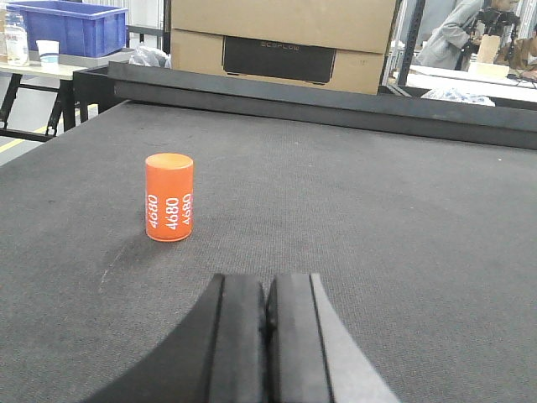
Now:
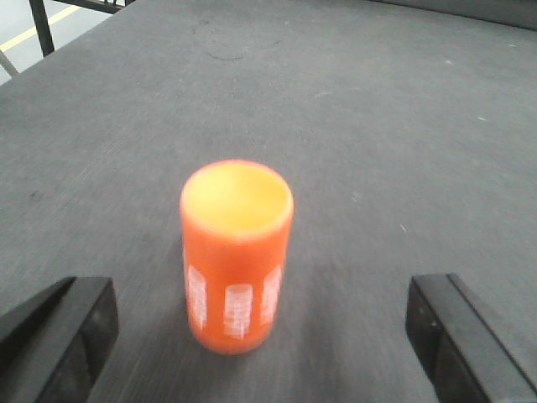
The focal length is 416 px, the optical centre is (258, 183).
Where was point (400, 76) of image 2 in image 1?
[266, 150]
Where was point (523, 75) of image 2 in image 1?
[340, 148]
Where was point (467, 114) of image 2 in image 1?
[302, 164]
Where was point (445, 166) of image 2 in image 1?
[286, 184]
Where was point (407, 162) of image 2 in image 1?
[265, 183]
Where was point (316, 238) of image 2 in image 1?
[212, 209]
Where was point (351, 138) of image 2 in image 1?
[234, 175]
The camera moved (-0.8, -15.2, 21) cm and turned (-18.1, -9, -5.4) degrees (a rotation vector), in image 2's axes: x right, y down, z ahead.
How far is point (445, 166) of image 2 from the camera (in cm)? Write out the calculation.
Same point in image 1: (286, 184)
Lens distortion: small
Corrected for the turn = (286, 184) rotated by (18.1, 9, 5.4) degrees = (363, 53)
Disparity in y = 53 - 166 = -113 px
Pixels from centre = 53 - 183 = -130 px
Depth = (focal length · move down - pixels from centre · move ahead) / disparity = (416 · (-15.2) - (-130) · 21) / (-113) = (-6323.2 - (-2730)) / (-113) = -3593.2 / (-113) = 31.8 cm
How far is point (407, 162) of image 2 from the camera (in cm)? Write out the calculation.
Same point in image 1: (265, 183)
Lens distortion: small
Corrected for the turn = (265, 183) rotated by (18.1, 9, 5.4) degrees = (340, 50)
Disparity in y = 50 - 162 = -112 px
Pixels from centre = 50 - 183 = -133 px
Depth = (focal length · move down - pixels from centre · move ahead) / disparity = (416 · (-15.2) - (-133) · 21) / (-112) = (-6323.2 - (-2793)) / (-112) = -3530.2 / (-112) = 31.5 cm
